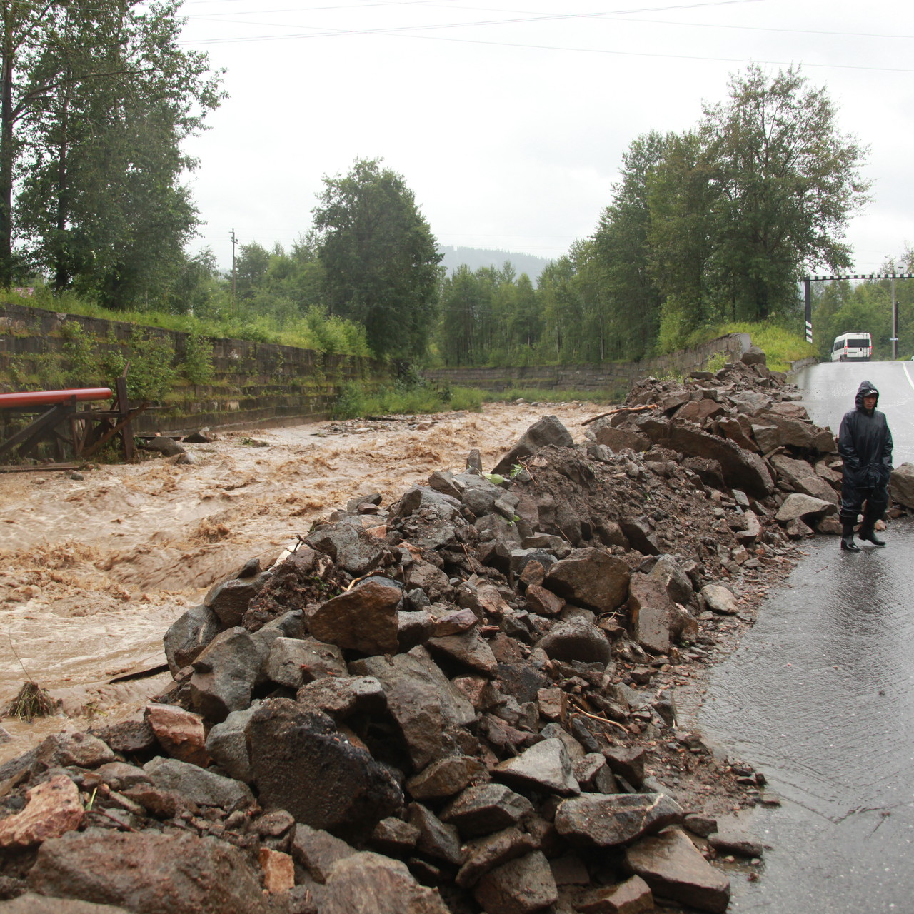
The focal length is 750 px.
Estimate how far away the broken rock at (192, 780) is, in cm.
261.5
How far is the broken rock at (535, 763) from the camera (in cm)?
300.8
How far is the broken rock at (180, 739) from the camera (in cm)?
287.3
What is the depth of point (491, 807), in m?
2.78
